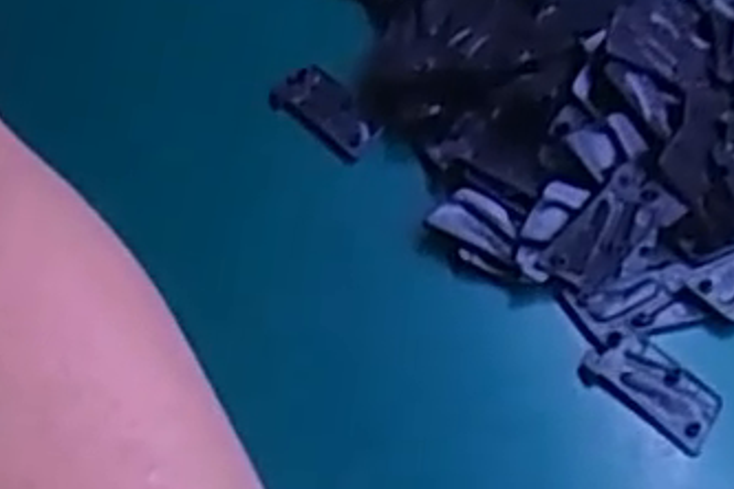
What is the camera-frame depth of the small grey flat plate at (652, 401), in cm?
32.8
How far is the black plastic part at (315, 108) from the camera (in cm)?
38.6
